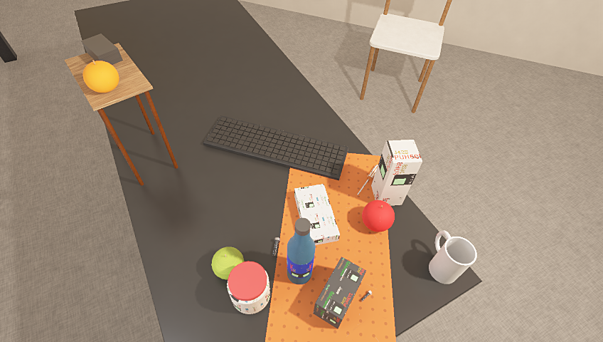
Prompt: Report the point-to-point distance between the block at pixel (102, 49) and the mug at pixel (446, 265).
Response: Roughly 929 mm.

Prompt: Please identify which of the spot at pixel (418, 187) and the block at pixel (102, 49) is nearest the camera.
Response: The nearer one is the block at pixel (102, 49).

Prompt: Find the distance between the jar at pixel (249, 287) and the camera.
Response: 705 mm from the camera.

